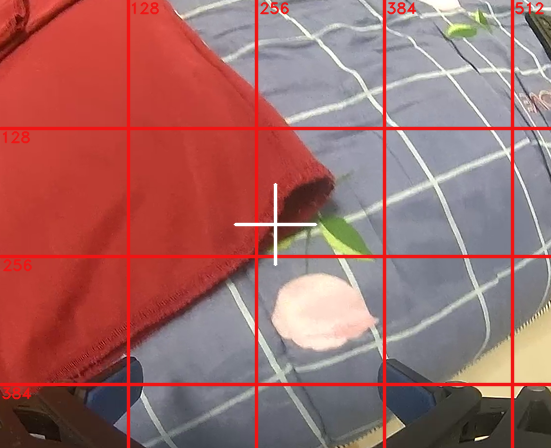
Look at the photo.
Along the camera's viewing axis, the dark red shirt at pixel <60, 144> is 21.2 cm out.
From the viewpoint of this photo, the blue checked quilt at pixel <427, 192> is 19.8 cm away.
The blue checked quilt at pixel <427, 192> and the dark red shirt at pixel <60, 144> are 23.2 cm apart.
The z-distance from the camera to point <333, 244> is 19.2 cm.
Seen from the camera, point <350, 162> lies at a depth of 20.5 cm.
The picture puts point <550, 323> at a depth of 61.8 cm.
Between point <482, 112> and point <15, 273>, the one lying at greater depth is point <482, 112>.
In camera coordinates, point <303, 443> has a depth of 17.8 cm.
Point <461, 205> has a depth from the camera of 19.7 cm.
